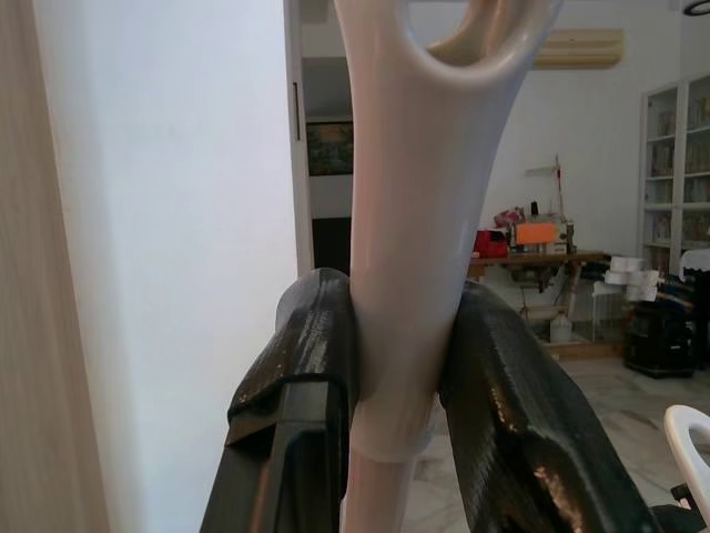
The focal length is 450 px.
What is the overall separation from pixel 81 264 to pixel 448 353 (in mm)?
969

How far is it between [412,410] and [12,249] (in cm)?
90.2

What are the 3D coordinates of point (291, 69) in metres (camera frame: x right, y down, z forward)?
(-0.130, -0.375, 0.859)

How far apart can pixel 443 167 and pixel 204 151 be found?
2.900ft

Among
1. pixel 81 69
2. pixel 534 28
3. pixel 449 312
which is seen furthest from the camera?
pixel 81 69

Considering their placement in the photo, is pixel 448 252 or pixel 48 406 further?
pixel 48 406

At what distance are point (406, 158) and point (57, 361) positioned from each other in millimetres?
1015

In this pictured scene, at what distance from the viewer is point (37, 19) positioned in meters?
0.804

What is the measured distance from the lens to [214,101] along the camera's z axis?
0.850m

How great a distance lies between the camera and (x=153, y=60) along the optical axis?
0.826 metres

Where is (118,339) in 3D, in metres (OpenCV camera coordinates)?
(-0.493, 0.148, 0.921)

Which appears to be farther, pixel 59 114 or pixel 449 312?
pixel 59 114

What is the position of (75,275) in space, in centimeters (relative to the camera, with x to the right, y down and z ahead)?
(-55.7, 1.8, 88.5)

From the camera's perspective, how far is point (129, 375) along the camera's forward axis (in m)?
0.936

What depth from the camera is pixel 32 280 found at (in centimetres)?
81.0

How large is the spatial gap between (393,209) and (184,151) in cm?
88.7

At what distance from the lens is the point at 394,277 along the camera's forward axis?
0.242ft

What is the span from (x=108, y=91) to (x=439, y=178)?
94.8 cm

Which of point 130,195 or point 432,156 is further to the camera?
point 130,195

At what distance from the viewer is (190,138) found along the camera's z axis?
85.7 cm

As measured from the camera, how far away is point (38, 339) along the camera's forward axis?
0.819 metres

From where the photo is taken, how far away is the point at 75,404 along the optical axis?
2.987 feet

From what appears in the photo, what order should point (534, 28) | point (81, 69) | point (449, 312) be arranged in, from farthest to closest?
point (81, 69), point (449, 312), point (534, 28)
